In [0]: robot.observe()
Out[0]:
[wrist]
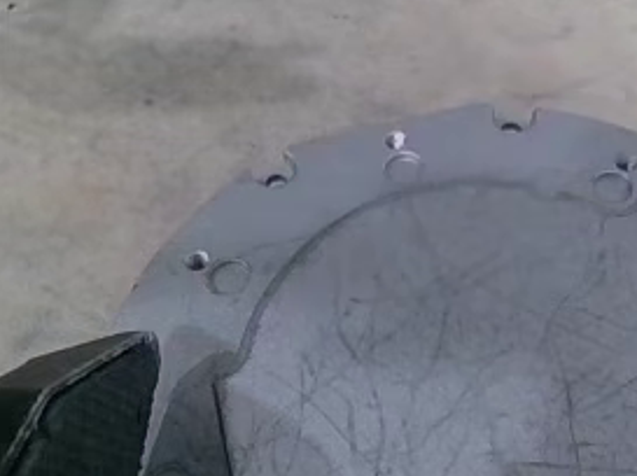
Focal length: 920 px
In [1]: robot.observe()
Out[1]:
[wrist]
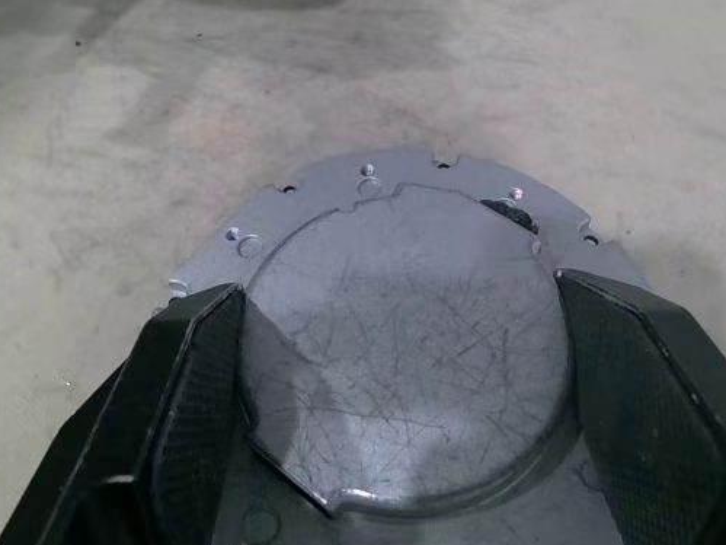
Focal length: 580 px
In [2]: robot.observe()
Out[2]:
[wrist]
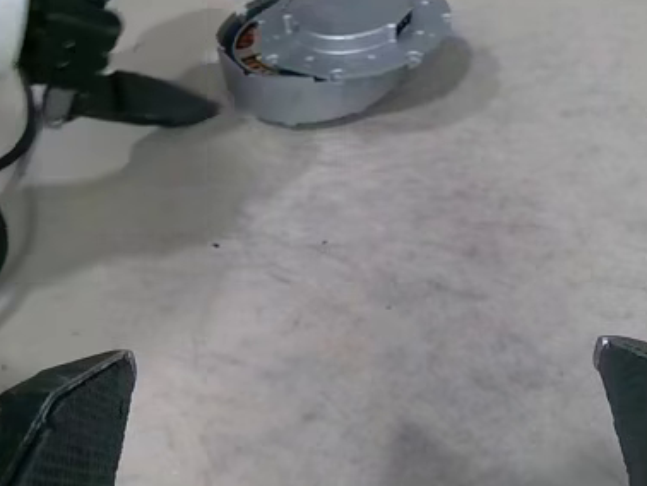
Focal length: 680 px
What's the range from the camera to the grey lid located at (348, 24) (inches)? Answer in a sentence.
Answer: The image puts the grey lid located at (348, 24) at a depth of 12.0 inches.
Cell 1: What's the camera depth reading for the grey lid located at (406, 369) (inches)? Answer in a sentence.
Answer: Relative to the camera, the grey lid located at (406, 369) sits at a depth of 3.7 inches.
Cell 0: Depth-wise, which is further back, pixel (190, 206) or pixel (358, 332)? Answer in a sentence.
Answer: Between pixel (358, 332) and pixel (190, 206), the one that lies farther from the camera is pixel (190, 206).
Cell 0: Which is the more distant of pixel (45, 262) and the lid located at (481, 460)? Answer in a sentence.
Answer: Between pixel (45, 262) and the lid located at (481, 460), the one lying at greater depth is pixel (45, 262).
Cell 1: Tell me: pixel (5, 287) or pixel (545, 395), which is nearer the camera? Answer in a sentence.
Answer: From the camera's viewpoint, the closer of pixel (5, 287) and pixel (545, 395) is pixel (545, 395).
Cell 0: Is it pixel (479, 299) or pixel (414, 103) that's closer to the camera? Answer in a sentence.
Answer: Comparing pixel (479, 299) and pixel (414, 103), the smaller distance from the camera belongs to pixel (479, 299).
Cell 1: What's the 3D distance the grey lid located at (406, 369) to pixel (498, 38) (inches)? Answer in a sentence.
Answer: Pixel (498, 38) lies at a distance from the grey lid located at (406, 369) of about 5.6 inches.
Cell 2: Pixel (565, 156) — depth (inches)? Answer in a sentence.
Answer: The z-distance from the camera to pixel (565, 156) is 11.1 inches.
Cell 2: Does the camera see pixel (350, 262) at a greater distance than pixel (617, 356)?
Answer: yes
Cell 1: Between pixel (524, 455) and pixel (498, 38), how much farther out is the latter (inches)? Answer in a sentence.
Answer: Behind pixel (524, 455), at a greater camera distance, sits pixel (498, 38), by 4.1 inches.
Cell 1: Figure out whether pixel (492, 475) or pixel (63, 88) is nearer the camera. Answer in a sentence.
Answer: From the camera's viewpoint, the closer of pixel (63, 88) and pixel (492, 475) is pixel (492, 475).
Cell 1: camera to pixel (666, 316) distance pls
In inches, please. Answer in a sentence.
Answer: The image puts pixel (666, 316) at a depth of 3.1 inches.
